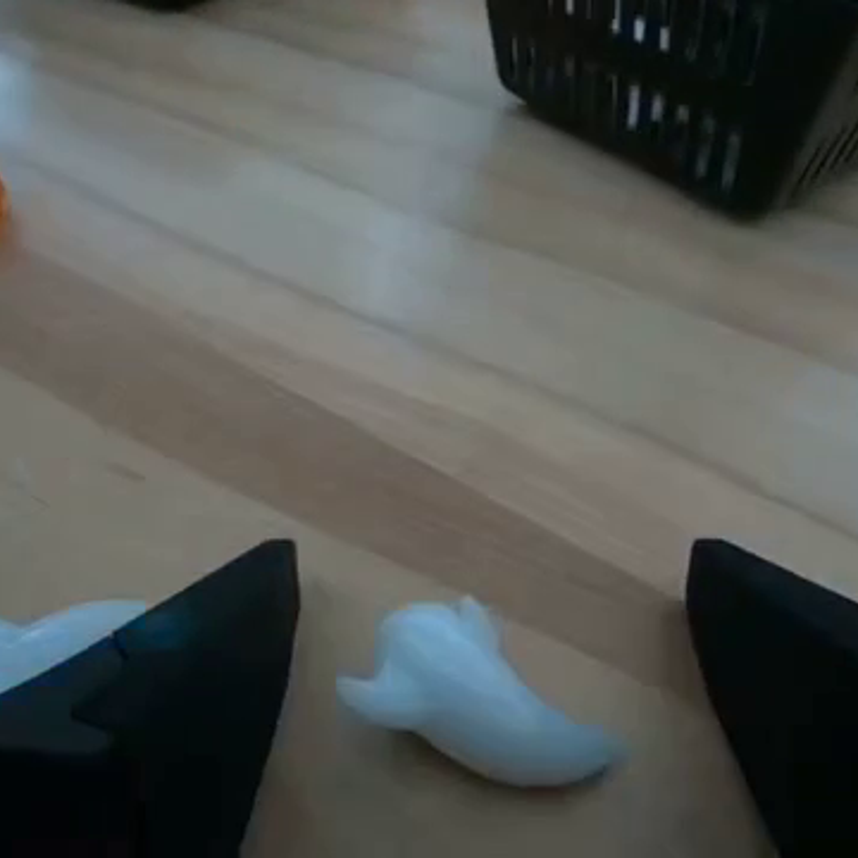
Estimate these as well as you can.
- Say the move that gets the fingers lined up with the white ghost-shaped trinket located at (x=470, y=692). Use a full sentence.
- Pointing the fingers straight at the white ghost-shaped trinket located at (x=470, y=692) calls for a shift of 0.4 cm left and 0.9 cm down.
